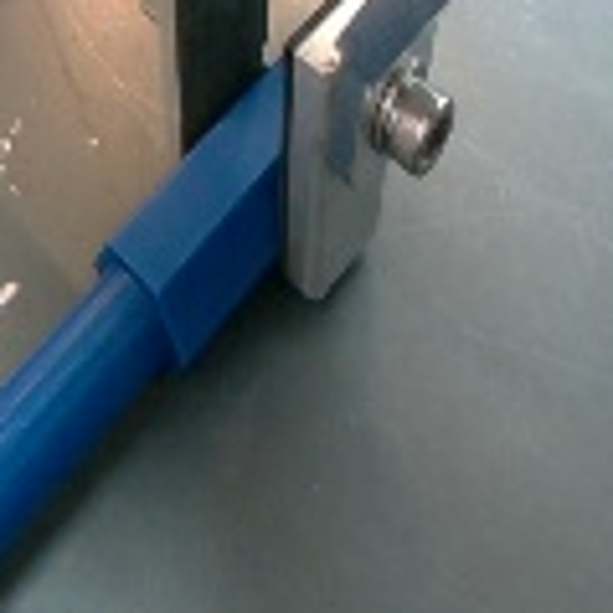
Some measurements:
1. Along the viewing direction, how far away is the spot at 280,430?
I'd estimate 5.4 in.
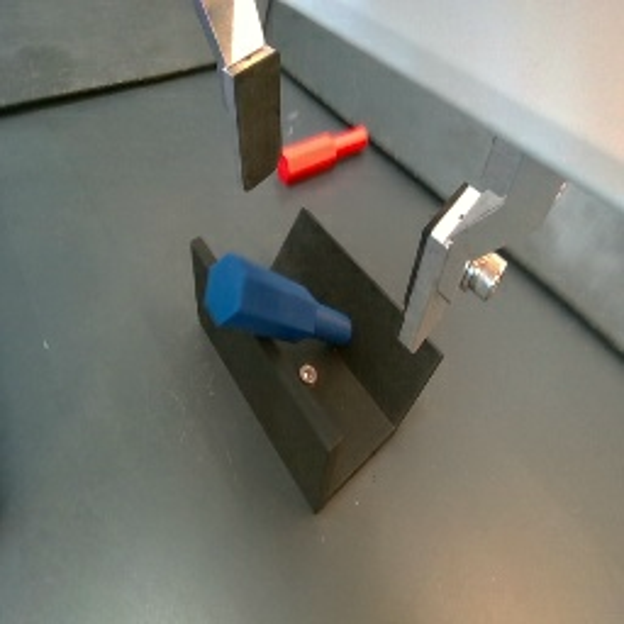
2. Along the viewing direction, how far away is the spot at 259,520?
I'd estimate 7.3 in.
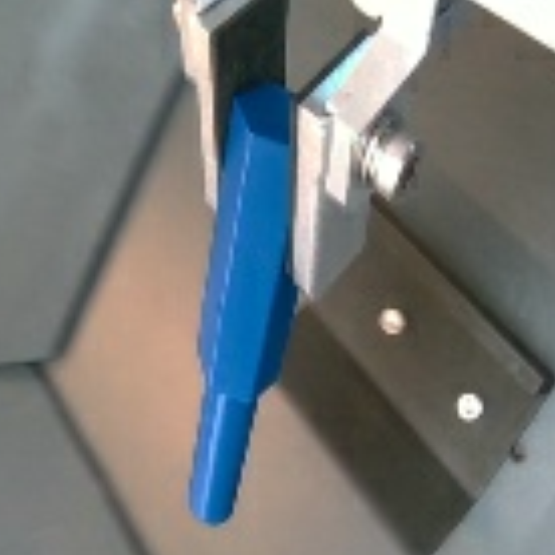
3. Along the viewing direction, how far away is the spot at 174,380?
I'd estimate 16.1 in.
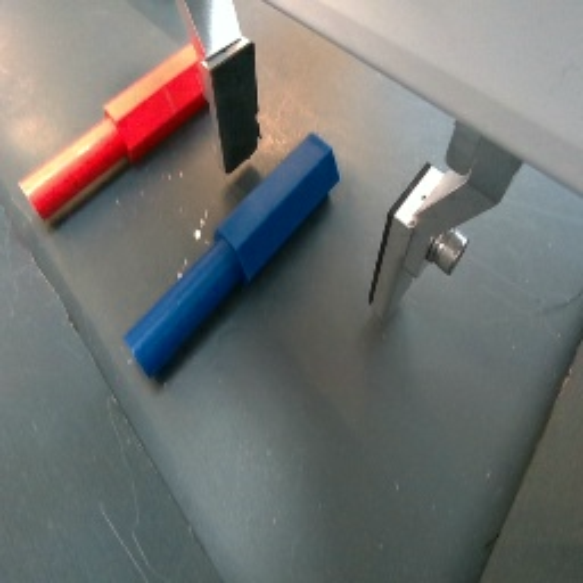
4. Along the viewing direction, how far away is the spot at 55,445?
I'd estimate 4.0 in.
